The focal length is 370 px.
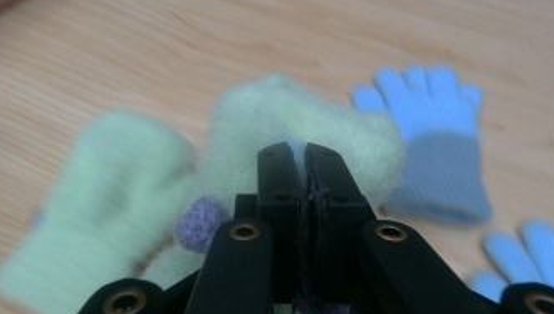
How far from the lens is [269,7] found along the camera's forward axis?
0.33 metres

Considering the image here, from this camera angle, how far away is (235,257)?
2.48 inches

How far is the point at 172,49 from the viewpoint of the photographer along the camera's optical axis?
283 mm

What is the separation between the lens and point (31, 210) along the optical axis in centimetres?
19.3

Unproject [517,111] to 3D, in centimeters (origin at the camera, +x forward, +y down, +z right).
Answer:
(26.7, -3.2, 17.1)

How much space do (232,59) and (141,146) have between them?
0.391 ft

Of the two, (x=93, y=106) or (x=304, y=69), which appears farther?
(x=304, y=69)

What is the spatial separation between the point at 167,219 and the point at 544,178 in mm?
227

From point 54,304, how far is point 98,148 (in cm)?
8.1

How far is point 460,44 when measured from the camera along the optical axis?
0.31 m

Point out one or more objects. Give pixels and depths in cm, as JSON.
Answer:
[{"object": "blue glove", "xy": [433, 135], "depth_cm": 23.0}]

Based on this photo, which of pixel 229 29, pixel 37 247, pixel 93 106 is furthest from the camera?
pixel 229 29

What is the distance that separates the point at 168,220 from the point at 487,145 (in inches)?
8.14

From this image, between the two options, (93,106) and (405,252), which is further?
(93,106)

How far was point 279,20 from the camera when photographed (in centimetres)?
31.6

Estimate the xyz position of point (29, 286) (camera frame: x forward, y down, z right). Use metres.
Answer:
(0.155, 0.057, -0.109)

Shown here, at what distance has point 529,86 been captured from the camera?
285 mm

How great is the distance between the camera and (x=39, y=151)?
0.22 m
